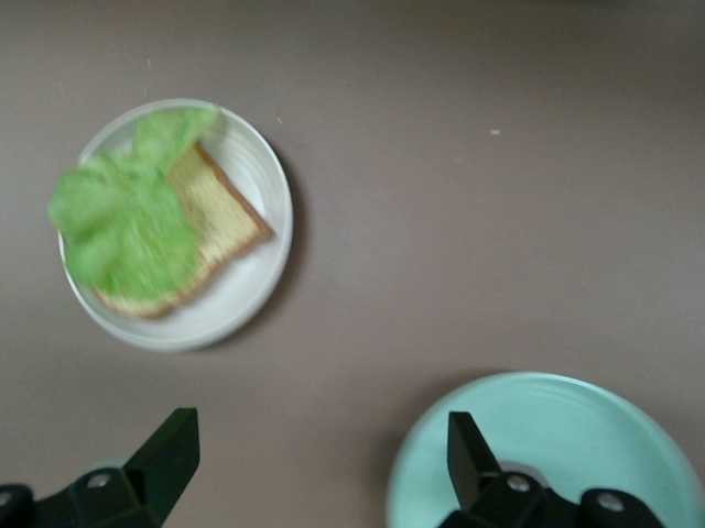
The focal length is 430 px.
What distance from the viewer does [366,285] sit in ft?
1.115

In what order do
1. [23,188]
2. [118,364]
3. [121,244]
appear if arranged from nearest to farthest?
[121,244] → [118,364] → [23,188]

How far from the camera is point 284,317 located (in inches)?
13.65

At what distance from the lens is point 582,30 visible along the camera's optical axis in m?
0.335

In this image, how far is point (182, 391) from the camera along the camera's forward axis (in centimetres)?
35.3

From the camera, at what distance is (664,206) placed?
0.314 meters

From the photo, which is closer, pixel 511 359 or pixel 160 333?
pixel 511 359

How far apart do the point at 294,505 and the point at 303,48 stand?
37.7 cm

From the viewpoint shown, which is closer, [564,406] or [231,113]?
[564,406]

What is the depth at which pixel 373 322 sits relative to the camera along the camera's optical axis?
336 millimetres

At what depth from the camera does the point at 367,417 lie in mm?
329

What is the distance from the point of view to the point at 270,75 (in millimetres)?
368

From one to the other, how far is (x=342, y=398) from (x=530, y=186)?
22.1cm

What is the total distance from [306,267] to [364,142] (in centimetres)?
11.4

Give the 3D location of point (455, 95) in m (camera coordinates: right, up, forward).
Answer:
(0.081, 0.139, 0.345)

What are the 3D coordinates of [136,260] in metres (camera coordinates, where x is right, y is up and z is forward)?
(-0.171, 0.004, 0.330)

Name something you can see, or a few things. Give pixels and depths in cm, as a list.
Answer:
- mint green plate (572, 440): 30.2 cm

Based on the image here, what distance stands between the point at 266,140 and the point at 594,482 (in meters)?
0.364
